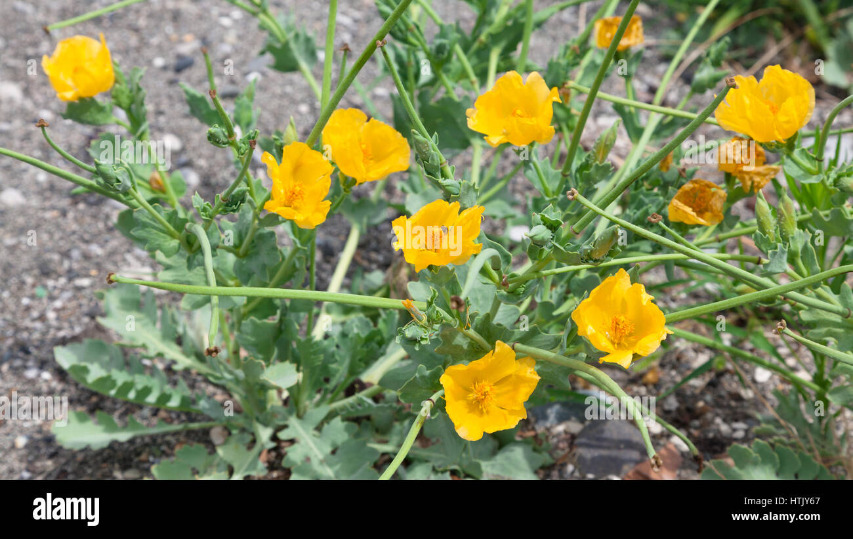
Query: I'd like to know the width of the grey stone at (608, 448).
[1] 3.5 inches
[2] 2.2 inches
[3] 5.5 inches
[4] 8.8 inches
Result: 2
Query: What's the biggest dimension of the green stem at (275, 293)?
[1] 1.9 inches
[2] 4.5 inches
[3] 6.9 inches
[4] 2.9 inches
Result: 3
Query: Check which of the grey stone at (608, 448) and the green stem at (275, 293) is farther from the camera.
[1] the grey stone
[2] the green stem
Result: 1
